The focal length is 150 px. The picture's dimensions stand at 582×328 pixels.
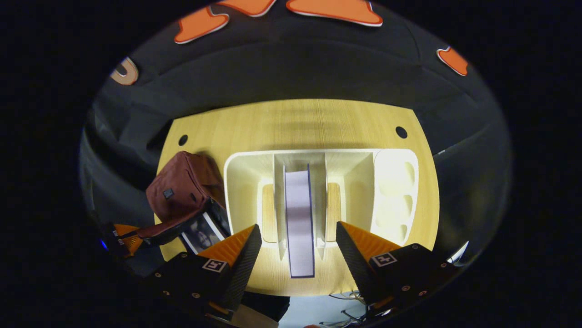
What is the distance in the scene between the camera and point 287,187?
15.5 centimetres

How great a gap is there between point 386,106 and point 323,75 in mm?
331

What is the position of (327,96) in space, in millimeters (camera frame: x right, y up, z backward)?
(112, 253, -398)

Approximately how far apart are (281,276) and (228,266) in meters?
0.386

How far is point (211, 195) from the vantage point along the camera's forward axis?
12.27 inches

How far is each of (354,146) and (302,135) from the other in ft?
0.522

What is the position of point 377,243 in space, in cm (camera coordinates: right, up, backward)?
(6.7, -6.7, -8.6)

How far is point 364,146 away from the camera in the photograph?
395 millimetres

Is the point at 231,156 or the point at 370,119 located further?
the point at 370,119

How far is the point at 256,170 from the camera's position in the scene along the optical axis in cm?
30.8

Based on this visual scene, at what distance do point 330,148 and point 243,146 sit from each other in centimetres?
26.0

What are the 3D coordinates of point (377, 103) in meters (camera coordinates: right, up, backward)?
(0.327, 0.277, -0.438)

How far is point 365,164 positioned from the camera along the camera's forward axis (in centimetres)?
23.5

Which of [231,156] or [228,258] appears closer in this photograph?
[228,258]

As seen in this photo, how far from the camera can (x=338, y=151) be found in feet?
0.699

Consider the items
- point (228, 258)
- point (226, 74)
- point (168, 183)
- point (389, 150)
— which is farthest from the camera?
point (168, 183)

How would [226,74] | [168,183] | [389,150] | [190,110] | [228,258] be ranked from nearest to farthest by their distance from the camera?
[228,258]
[389,150]
[226,74]
[168,183]
[190,110]

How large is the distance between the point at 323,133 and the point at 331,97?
145 millimetres

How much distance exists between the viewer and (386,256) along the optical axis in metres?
0.060

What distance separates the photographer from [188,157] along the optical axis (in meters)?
0.317

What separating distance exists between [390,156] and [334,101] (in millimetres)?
345

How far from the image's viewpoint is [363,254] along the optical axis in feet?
0.242
